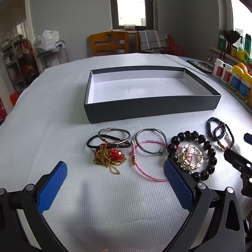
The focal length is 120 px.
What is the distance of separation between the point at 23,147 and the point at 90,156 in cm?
14.3

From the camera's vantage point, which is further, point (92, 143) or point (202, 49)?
point (202, 49)

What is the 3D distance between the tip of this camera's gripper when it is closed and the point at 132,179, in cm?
3.4

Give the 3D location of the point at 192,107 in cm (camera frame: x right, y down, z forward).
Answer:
(13.5, -3.8, 21.3)

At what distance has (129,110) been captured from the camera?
19.3 cm

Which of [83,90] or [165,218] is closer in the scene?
[165,218]

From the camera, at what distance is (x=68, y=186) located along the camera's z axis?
12.3cm

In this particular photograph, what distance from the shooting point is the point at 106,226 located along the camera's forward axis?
9.2cm

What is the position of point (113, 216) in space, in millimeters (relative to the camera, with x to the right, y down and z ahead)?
(-11, 97, 101)

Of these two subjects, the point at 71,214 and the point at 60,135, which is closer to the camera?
the point at 71,214

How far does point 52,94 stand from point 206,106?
39.4 centimetres

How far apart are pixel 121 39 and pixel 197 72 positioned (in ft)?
3.099

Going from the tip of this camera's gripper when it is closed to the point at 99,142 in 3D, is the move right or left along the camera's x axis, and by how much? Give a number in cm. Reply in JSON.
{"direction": "left", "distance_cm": 2.8}

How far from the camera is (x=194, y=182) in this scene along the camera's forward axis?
0.227 feet

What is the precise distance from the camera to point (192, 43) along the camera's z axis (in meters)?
0.900

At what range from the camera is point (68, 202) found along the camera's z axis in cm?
10.8

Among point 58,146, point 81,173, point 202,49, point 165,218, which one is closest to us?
point 165,218

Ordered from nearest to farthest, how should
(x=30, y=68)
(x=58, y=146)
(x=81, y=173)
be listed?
1. (x=81, y=173)
2. (x=58, y=146)
3. (x=30, y=68)

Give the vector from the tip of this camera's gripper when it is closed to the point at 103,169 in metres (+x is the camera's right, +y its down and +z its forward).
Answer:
(-0.016, 0.018, 0.013)

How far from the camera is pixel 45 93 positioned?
0.297 meters

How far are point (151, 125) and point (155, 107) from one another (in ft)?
0.104

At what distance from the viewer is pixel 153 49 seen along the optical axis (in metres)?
1.055

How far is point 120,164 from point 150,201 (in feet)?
0.197

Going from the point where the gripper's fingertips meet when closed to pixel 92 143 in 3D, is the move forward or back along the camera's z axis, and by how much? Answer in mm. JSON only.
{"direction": "forward", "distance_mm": 42}

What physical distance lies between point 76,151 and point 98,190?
0.221 feet

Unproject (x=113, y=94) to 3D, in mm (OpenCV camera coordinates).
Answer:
(-26, -70, 261)

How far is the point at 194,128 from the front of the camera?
0.191m
